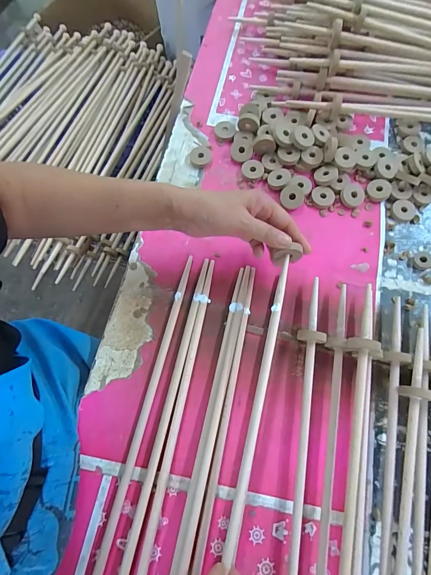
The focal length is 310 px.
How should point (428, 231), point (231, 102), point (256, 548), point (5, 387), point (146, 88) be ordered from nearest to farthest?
point (5, 387) → point (256, 548) → point (428, 231) → point (231, 102) → point (146, 88)

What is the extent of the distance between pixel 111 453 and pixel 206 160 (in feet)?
1.385

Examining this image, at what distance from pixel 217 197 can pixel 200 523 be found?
1.150ft

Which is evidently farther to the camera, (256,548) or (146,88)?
(146,88)

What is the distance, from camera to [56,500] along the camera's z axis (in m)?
0.322

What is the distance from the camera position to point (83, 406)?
383 mm

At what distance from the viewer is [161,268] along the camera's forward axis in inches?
17.23

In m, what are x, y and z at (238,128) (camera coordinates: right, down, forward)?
(0.040, -0.258, 0.502)

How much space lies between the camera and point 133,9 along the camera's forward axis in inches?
48.19

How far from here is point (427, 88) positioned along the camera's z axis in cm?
48.1

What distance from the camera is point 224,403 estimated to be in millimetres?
371

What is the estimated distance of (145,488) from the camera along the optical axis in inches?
13.83

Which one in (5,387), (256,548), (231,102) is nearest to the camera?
(5,387)

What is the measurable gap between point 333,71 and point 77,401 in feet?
1.956

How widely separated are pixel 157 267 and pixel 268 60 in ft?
1.398

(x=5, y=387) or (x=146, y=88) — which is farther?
(x=146, y=88)

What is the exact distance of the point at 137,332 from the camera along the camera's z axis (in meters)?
0.410

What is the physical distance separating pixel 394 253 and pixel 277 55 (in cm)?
40.0

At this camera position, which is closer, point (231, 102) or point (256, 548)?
point (256, 548)

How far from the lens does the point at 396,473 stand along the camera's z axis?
0.345 metres

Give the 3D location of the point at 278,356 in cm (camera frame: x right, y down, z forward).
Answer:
(8.3, 8.9, 39.3)

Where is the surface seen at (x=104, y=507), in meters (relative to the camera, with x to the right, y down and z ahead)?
(-0.121, 0.244, 0.347)

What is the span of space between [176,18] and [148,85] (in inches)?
6.75
